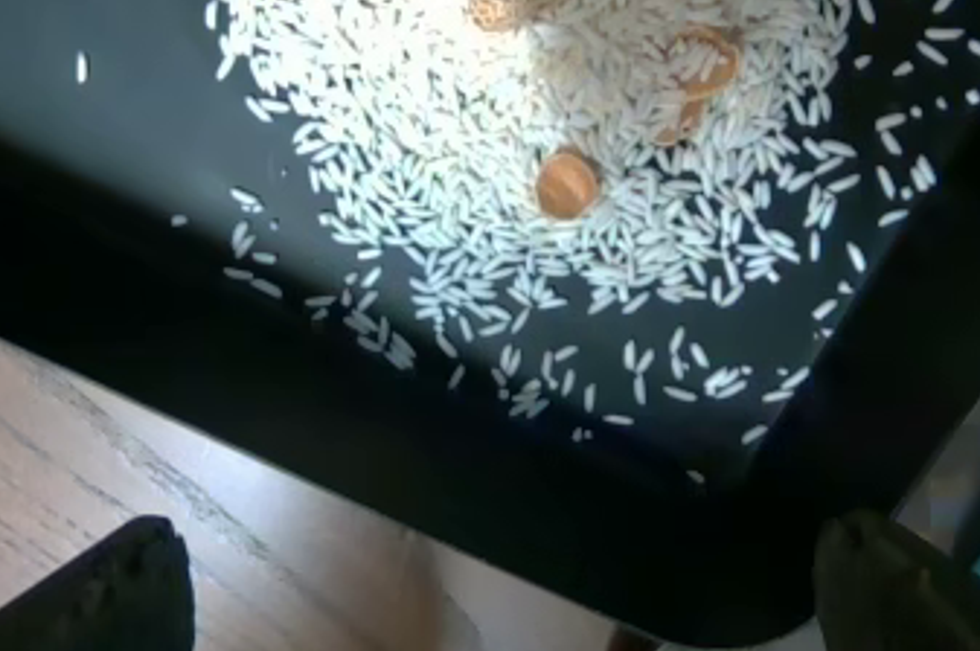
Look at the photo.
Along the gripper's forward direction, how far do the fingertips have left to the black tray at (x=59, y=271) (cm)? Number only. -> 9.9
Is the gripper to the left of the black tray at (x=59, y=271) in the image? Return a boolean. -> False
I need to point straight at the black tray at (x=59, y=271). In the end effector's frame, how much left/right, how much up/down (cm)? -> 8.9 to the left, 2.0 down
